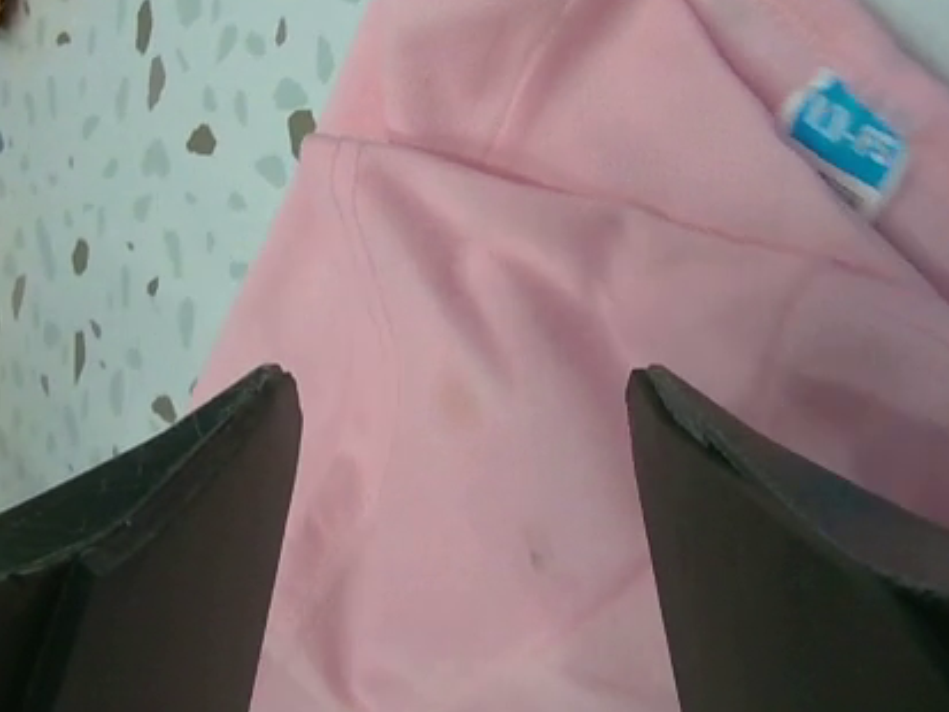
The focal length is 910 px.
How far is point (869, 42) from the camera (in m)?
0.159
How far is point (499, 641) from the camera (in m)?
0.222
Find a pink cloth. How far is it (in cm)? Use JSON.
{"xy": [550, 196], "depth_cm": 20.9}
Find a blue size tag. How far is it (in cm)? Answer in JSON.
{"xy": [855, 150], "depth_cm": 16.1}
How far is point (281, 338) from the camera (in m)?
0.275
